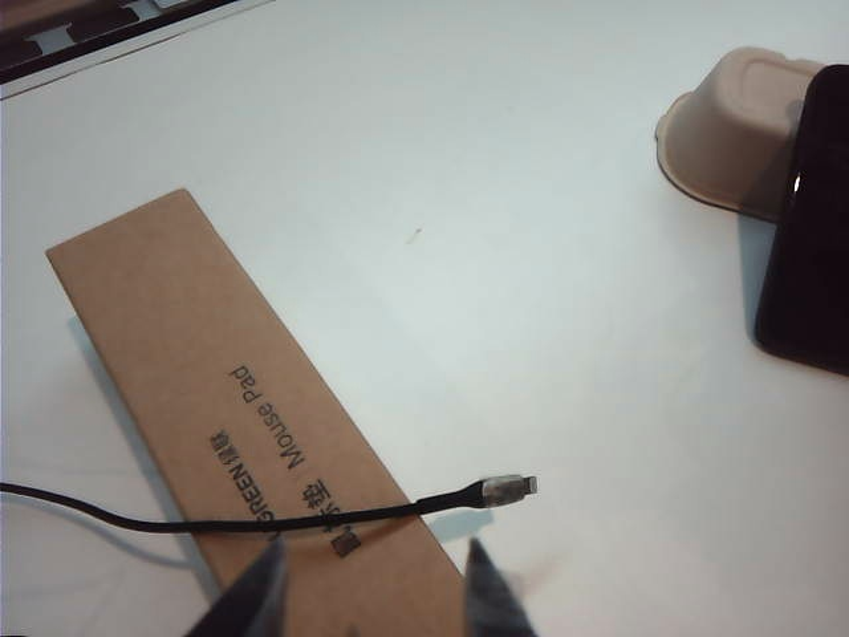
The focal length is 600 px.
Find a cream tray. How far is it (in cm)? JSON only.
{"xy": [728, 125], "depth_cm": 36.0}
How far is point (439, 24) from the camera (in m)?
0.477
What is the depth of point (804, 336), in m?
0.320
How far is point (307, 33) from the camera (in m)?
0.466
